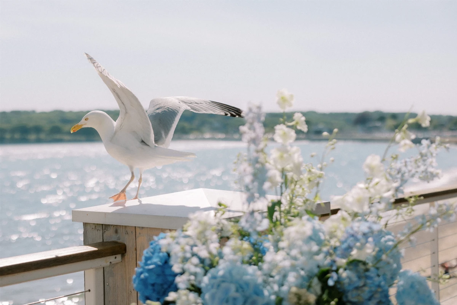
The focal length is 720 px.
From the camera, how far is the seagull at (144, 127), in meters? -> roughly 3.220 m
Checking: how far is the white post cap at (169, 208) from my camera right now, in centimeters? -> roughly 259.7 cm
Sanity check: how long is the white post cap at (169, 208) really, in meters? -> roughly 0.938 m
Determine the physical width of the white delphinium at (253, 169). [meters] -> roughly 0.069 m
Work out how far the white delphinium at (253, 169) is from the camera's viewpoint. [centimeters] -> roughly 179.3 cm
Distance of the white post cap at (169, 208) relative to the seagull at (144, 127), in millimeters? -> roughly 716 mm
